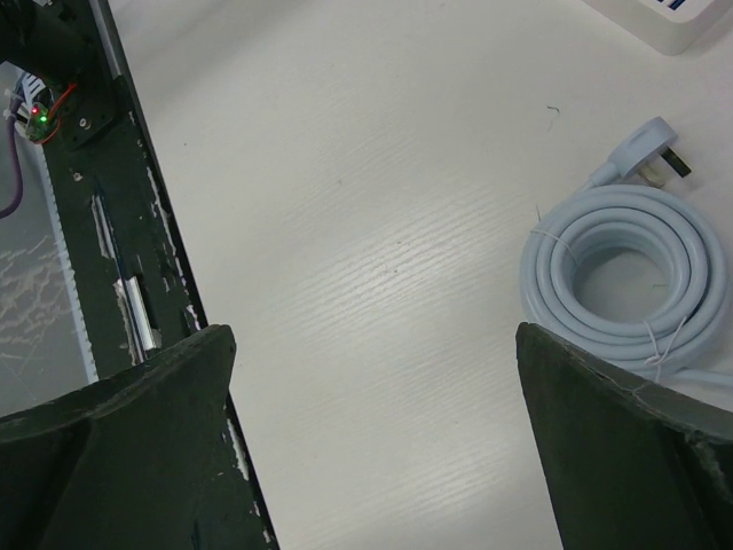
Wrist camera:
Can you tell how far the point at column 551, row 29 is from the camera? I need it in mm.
338 mm

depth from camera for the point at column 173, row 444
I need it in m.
0.108 m

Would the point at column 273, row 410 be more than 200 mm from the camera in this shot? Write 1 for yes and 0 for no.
1

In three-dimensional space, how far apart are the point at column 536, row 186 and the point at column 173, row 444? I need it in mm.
282 mm

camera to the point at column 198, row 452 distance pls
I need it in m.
0.123 m

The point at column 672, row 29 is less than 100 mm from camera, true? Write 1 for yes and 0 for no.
0

